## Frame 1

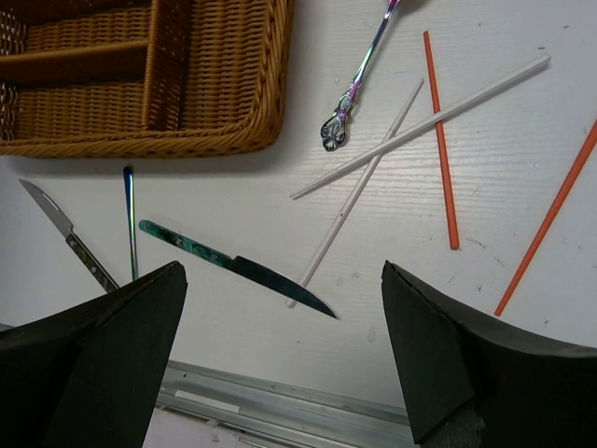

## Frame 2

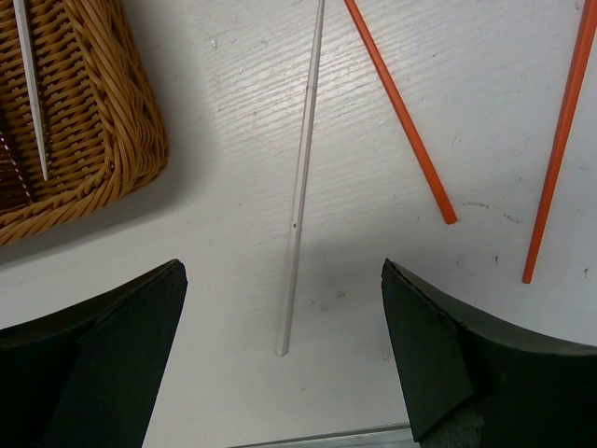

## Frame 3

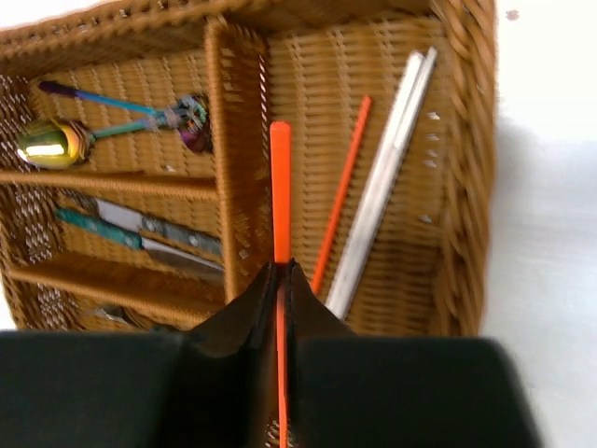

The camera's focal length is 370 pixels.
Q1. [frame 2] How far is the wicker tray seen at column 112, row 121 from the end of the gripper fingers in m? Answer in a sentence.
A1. The wicker tray seen at column 112, row 121 is located 0.121 m from the end effector's fingertips.

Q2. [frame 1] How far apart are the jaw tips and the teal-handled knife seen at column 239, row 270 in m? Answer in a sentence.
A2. The distance from the fingertips to the teal-handled knife seen at column 239, row 270 is 0.213 m.

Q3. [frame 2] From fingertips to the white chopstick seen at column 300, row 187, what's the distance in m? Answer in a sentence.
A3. The straight-line distance between the gripper tips and the white chopstick seen at column 300, row 187 is 0.097 m.

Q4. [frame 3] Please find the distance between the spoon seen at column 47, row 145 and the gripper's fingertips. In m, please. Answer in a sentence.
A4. The gap from the gripper tips to the spoon seen at column 47, row 145 is around 0.266 m.

